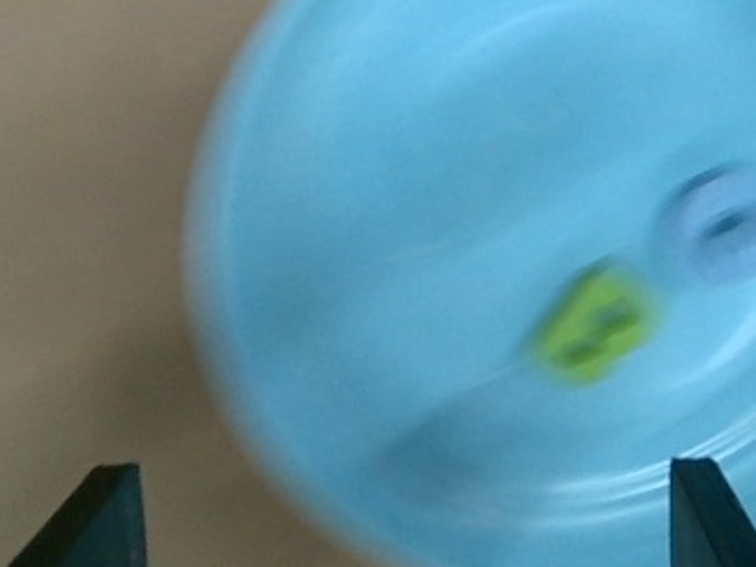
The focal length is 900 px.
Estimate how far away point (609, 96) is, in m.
0.230
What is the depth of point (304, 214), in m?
0.221
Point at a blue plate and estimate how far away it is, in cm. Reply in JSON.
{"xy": [484, 54], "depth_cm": 22.3}
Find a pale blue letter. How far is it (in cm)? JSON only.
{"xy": [729, 232], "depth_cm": 24.1}
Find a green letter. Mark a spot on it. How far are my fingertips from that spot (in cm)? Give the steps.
Where the fingertips would meet: pixel (406, 477), depth: about 16.4 cm
Green letter: pixel (595, 325), depth: about 23.7 cm
Ahead = object depth - fingertip depth = 23.7 - 16.4 = 7.3 cm
Right of the fingertips: about 4.5 cm
Down from the fingertips: about -1.4 cm
Total distance = sqrt(ahead^2 + right^2 + down^2) = sqrt(7.3^2 + 4.5^2 + (-1.4)^2) = 8.7 cm
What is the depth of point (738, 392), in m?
0.252
